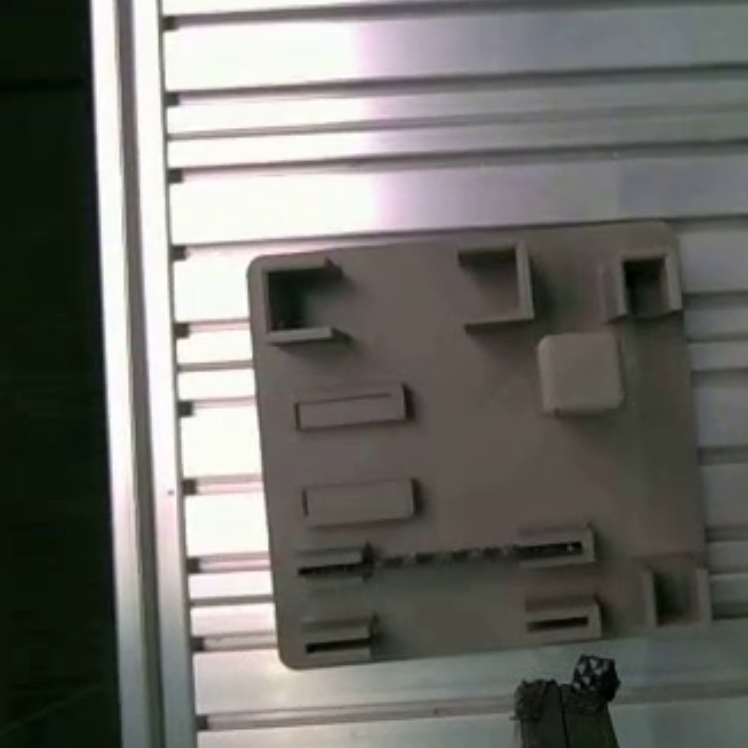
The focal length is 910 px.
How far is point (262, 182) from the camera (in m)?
0.47
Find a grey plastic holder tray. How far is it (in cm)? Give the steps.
Location: (478, 421)
Edge pixels: (264, 462), (693, 423)
Size in the image = √((693 − 264)² + (462 − 423)²) = 431 px
Real size ≈ 21.6 cm
Depth = focal length × real size ÷ size in the image = 910 × 21.6 ÷ 431 = 45.6 cm
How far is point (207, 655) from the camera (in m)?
0.46
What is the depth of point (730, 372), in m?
0.47
